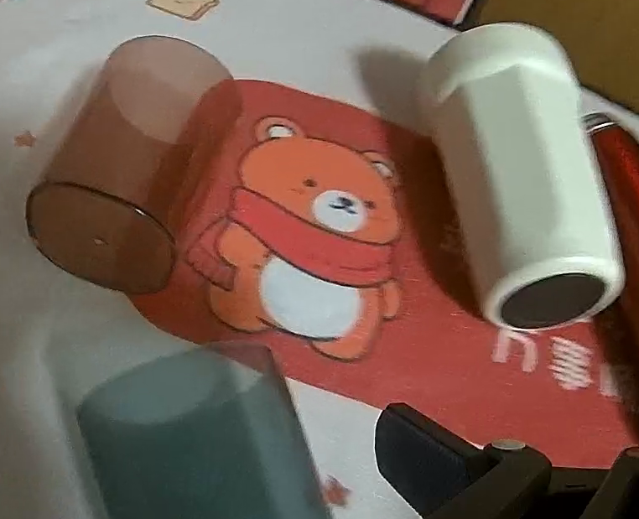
Straight-line distance, the spot at (53, 126) to the teal cup near (209, 473)? Don't use digits. Answer: One hundred eighty-nine millimetres
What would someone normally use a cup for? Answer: Holding drinks.
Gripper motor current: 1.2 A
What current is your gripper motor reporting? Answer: My gripper motor current reads 1.2 A.
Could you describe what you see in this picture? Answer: A brown see-through cup, a teal see-through cup and a white container lie on a red and white surface printed with a cartoon bear wearing a scarf, with part of my black gripper at the bottom right.
I want to know how far the teal cup near (209, 473) is from the camera. Don't use digits. Answer: Two hundred seventeen millimetres
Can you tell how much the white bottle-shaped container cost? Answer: No, I can't tell its price.
Tell me how far into the scene the spot at (628, 283) sits, measured from the camera. Don't use digits. Answer: Three hundred four millimetres
So how much further back is the spot at (257, 120) than the spot at (220, 380), then? Don't use digits. Answer: Ninety-four millimetres
